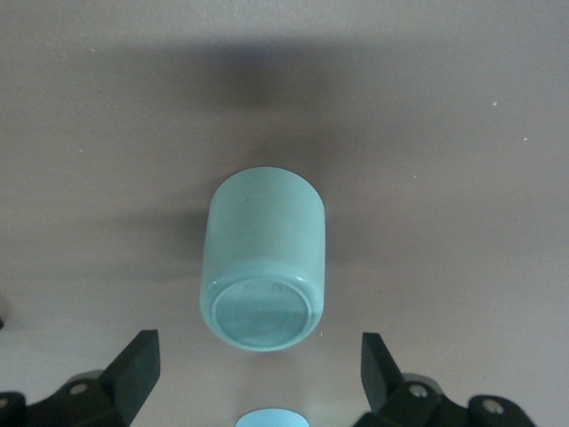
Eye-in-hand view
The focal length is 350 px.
the mint cup at [264, 268] gripper-relative location = 0.2 cm to the right, 4.0 cm up and 1.8 cm back
